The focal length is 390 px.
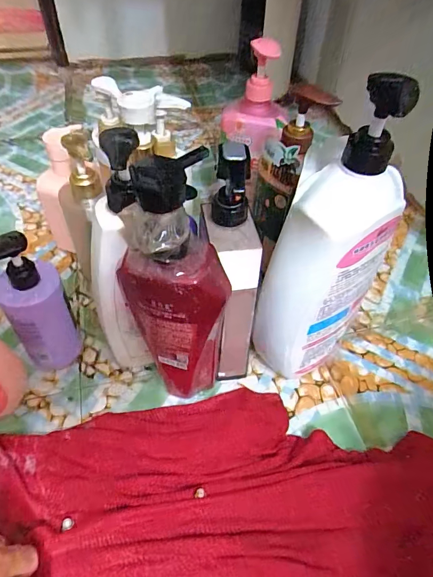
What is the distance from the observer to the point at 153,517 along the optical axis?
0.366 metres

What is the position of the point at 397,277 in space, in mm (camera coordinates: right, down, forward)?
(271, -16, 583)

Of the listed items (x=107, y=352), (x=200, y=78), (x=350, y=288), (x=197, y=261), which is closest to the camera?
(x=197, y=261)

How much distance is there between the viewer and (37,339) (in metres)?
0.408

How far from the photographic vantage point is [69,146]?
0.407 meters

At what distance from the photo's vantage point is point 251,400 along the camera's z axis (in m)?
0.443

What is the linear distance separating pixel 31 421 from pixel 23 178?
0.498m

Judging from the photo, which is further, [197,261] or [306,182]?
[306,182]

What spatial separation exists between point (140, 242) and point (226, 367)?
0.232 m

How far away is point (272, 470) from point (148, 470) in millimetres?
124

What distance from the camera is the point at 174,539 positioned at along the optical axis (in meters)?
0.358

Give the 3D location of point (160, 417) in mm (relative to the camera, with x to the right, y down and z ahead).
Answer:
(-61, 142, 428)

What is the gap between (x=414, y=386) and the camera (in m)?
0.468

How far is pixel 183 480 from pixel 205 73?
118.3cm

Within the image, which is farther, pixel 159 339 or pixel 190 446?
pixel 190 446

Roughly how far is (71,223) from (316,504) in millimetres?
405

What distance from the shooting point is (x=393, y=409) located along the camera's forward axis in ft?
1.477

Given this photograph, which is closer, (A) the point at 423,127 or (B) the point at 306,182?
(B) the point at 306,182

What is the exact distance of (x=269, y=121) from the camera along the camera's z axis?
50.2 cm

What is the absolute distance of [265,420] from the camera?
426 millimetres

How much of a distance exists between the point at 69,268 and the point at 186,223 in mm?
374

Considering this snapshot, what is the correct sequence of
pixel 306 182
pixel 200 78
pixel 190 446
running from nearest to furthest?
pixel 306 182 → pixel 190 446 → pixel 200 78

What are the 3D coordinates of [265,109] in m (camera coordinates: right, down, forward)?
(0.062, -0.229, 0.499)
